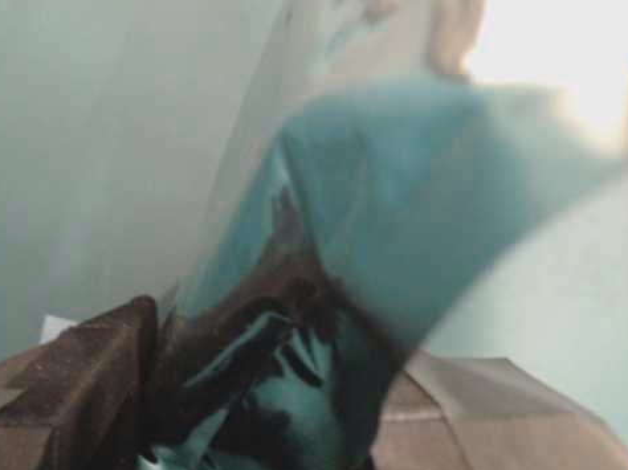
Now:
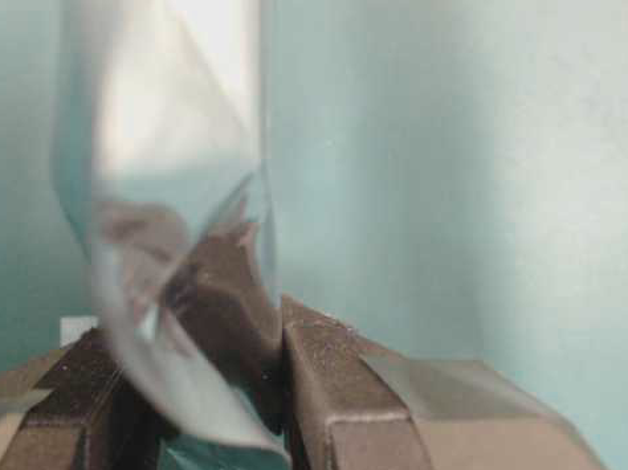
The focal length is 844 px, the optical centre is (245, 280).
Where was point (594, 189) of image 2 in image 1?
[559, 292]
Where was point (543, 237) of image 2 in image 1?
[506, 324]
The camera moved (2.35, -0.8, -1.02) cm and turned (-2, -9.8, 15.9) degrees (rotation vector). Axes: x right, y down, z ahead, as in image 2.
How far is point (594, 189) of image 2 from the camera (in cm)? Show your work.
Match in image 1: (559, 292)
Lens distortion: small
With the camera's turn undone = (559, 292) rotated by (2, 9.8, -15.9) degrees = (721, 148)
Parallax in x = 721 − 594 = 127 px
Pixels from centre = 721 − 245 = 476 px
Depth = (focal length × move right − pixels from centre × move ahead) / parallax = (844 × 2.35 − 476 × (-1.02)) / 127 = (1983.4 − (-485.52)) / 127 = 2468.92 / 127 = 19.4 cm
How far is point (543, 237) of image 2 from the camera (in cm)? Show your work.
Match in image 1: (506, 324)
Lens distortion: small
With the camera's turn undone = (506, 324) rotated by (2, 9.8, -15.9) degrees = (671, 198)
Parallax in x = 671 − 543 = 128 px
Pixels from centre = 671 − 245 = 426 px
Depth = (focal length × move right − pixels from centre × move ahead) / parallax = (844 × 2.35 − 426 × (-1.02)) / 128 = (1983.4 − (-434.52)) / 128 = 2417.92 / 128 = 18.9 cm
